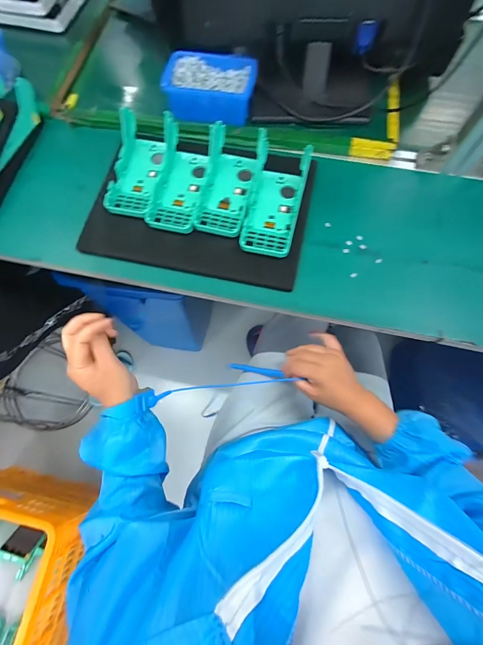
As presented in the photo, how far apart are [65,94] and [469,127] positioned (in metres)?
0.704

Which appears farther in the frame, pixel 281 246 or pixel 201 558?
pixel 281 246

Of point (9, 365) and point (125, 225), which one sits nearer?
point (125, 225)

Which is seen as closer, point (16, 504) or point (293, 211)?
point (293, 211)

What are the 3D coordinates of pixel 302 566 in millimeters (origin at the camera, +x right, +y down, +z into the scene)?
(44, 180, 199)

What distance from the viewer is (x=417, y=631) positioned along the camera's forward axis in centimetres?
16.8

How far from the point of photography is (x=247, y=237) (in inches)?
18.06

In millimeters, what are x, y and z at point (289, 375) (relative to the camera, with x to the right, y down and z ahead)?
(76, 86, 455)

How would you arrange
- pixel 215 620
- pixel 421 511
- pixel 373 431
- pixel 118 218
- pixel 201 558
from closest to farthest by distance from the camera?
pixel 215 620 → pixel 201 558 → pixel 421 511 → pixel 373 431 → pixel 118 218

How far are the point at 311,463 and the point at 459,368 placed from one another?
509 millimetres

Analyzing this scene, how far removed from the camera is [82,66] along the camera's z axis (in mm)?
605

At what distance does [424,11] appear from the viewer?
0.446 m

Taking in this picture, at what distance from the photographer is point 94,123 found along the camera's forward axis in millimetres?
563

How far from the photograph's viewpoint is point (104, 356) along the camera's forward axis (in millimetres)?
348

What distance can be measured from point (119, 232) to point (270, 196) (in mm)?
251

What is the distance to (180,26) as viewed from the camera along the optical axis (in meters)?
0.513

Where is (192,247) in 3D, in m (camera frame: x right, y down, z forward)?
(-0.082, -0.121, 0.481)

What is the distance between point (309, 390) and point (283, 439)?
91 millimetres

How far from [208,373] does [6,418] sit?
0.761 meters

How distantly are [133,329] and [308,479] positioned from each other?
0.969 m

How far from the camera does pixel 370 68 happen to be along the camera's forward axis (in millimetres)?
514

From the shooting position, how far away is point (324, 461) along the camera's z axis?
0.941 ft

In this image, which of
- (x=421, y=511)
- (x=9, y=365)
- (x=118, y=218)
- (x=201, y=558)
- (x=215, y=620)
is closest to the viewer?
(x=215, y=620)
